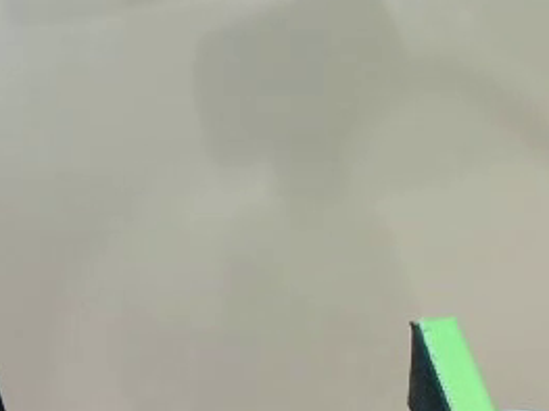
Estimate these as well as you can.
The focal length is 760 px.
Operator: How far from the camera would you say the spot at [516, 282] is? A rough figure will do.
Robot: ~45 cm
Operator: Say the depth of the spot at [172, 107]. A rough figure will do.
Robot: ~55 cm
Operator: I'm wondering how far the spot at [172, 107] is from the spot at [399, 126]. A rough figure will do.
Robot: ~17 cm
Operator: What's the distance between the spot at [145, 69] and the spot at [516, 282]? A rough figure will do.
Robot: ~31 cm
Operator: Judging from the image, how far is the spot at [105, 188] from the spot at [287, 163]? A rough figure will do.
Robot: ~13 cm
